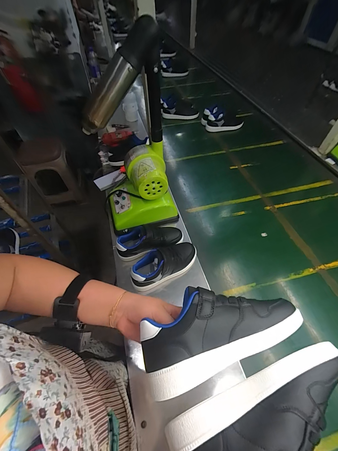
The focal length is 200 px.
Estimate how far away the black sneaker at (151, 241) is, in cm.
65.2
